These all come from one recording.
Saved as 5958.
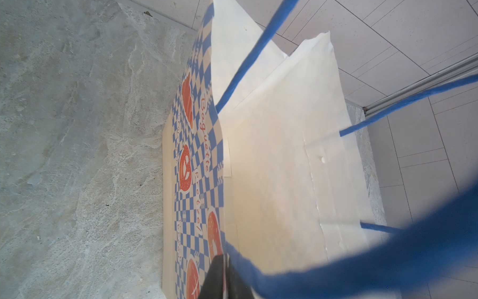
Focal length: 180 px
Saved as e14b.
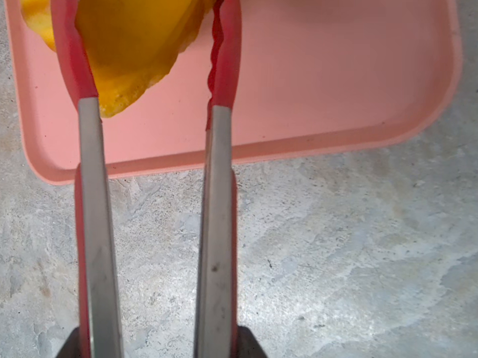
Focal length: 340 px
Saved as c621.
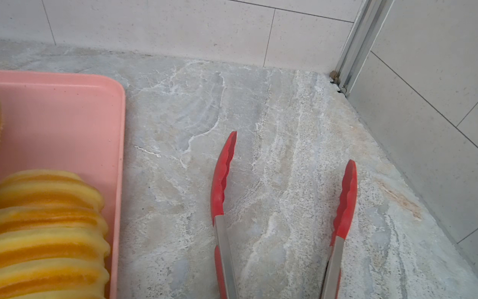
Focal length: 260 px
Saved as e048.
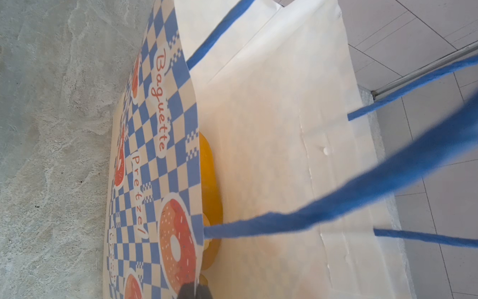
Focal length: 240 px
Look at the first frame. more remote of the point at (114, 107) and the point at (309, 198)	the point at (114, 107)
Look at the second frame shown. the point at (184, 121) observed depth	21.0 centimeters
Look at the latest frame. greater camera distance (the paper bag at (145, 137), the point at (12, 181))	the point at (12, 181)
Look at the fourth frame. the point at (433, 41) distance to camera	72.4 centimeters
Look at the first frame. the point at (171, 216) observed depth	26.3 centimeters
